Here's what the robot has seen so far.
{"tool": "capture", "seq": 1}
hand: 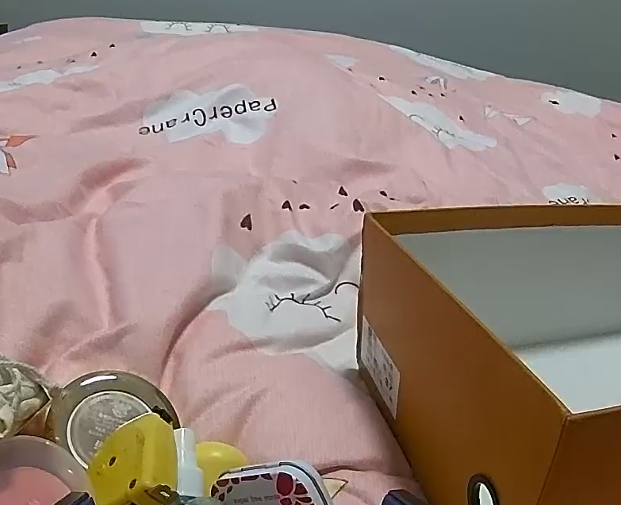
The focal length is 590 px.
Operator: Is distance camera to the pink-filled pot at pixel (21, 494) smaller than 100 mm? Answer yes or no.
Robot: No
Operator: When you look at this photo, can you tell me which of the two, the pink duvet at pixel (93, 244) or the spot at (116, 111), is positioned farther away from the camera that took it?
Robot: spot at (116, 111)
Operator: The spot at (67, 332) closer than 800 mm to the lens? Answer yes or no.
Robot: Yes
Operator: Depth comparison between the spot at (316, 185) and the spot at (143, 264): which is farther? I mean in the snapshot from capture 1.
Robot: spot at (316, 185)
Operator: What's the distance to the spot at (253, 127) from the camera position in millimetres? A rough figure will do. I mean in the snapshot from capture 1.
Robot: 708
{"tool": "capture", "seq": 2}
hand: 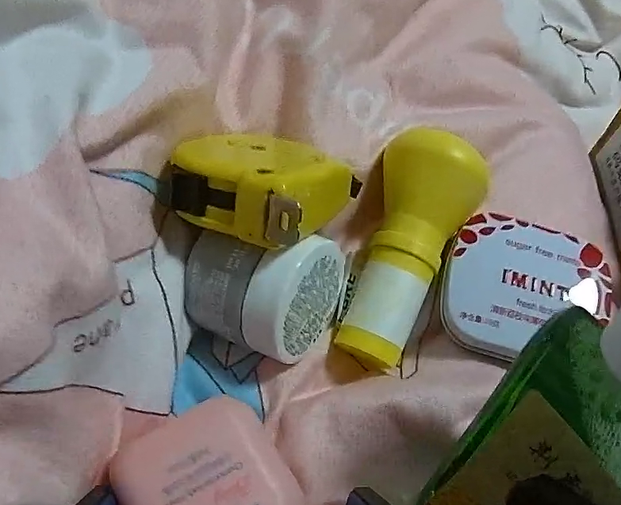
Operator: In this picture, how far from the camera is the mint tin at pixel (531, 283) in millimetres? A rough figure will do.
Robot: 187
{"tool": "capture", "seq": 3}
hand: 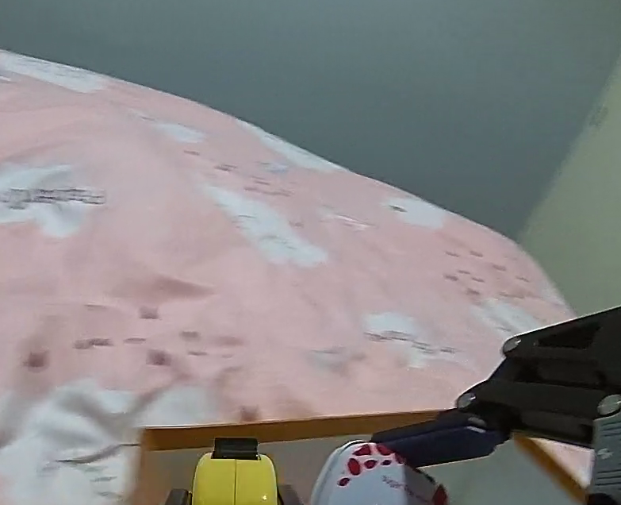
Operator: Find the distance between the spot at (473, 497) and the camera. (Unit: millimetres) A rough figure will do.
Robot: 469
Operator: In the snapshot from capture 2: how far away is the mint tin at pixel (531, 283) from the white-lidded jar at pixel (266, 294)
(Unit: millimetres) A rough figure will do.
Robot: 88
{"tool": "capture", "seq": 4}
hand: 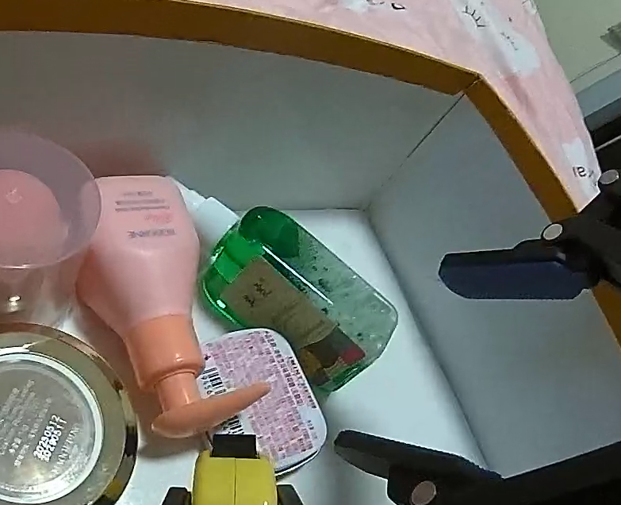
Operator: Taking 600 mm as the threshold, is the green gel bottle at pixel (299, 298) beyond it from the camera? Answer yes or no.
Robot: No
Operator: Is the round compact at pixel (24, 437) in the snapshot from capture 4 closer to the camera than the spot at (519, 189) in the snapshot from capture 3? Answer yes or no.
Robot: Yes
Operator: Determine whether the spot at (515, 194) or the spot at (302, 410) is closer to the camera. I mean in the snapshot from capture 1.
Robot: spot at (302, 410)
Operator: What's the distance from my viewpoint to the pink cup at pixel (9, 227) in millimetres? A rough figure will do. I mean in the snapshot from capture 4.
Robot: 176
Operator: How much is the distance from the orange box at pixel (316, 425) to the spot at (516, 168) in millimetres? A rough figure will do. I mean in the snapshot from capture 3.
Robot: 2507
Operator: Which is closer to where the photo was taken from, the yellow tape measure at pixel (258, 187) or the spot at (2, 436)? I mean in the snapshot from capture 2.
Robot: spot at (2, 436)
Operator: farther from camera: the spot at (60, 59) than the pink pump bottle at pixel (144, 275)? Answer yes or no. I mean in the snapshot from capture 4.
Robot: No
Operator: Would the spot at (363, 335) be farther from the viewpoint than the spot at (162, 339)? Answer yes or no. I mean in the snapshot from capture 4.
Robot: Yes
